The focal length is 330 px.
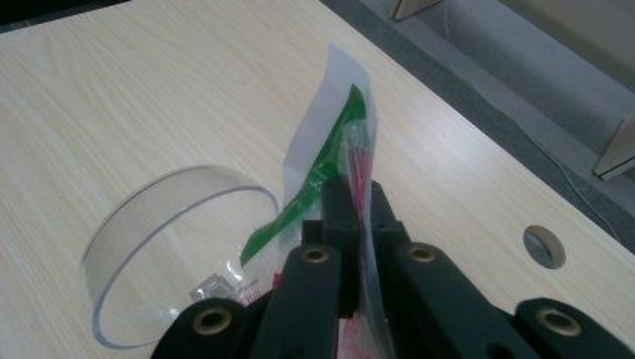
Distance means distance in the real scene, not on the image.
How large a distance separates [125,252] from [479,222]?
0.34 metres

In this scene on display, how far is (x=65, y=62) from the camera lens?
1.089 ft

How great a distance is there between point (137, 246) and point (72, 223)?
0.22 m

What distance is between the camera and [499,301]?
0.30m

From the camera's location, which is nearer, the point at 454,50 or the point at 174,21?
the point at 174,21

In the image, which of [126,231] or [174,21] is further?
[174,21]

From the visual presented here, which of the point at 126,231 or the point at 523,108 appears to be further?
the point at 523,108

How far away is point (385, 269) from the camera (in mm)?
78

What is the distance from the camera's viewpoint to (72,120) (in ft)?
0.99

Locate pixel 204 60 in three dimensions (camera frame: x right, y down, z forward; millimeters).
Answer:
(-129, -139, 375)

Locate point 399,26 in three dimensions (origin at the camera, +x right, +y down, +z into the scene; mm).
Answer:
(407, -754, 1577)

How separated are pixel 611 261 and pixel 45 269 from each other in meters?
0.54

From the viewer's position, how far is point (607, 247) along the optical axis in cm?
36.4

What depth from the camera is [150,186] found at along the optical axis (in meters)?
0.11

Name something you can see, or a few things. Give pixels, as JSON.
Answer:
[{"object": "clear green-and-red bag", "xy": [330, 141]}, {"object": "clear cup", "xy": [172, 247]}]

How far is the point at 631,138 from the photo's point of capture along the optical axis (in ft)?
4.66

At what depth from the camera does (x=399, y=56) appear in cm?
146.2

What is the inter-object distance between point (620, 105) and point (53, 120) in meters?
2.31
